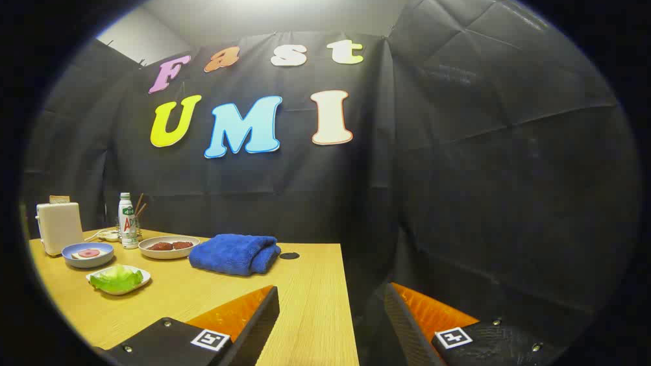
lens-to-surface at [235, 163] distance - 69.9 centimeters.
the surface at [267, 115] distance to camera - 67.9 centimeters.
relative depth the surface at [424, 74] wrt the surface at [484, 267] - 8.6 centimeters.
